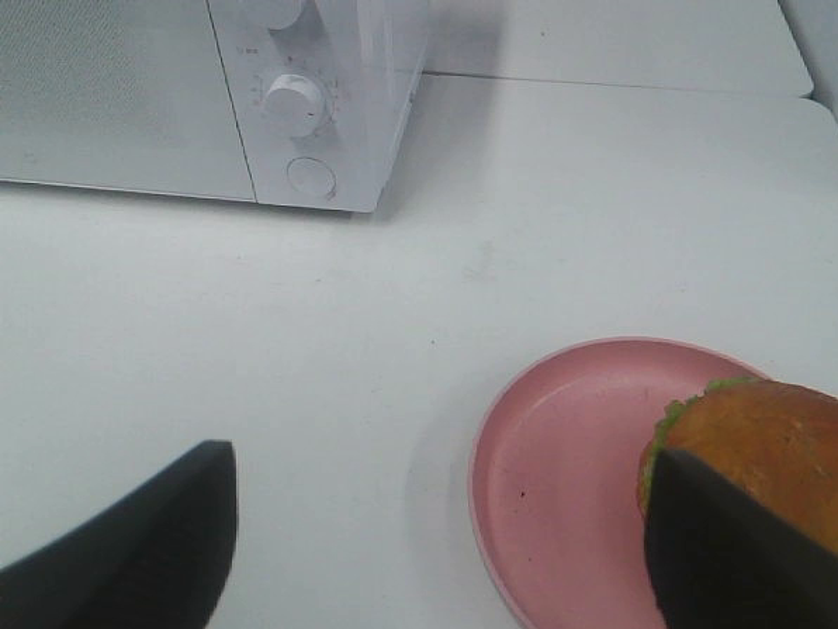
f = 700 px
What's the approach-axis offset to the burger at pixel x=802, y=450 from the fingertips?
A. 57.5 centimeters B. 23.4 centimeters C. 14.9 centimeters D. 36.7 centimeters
C.
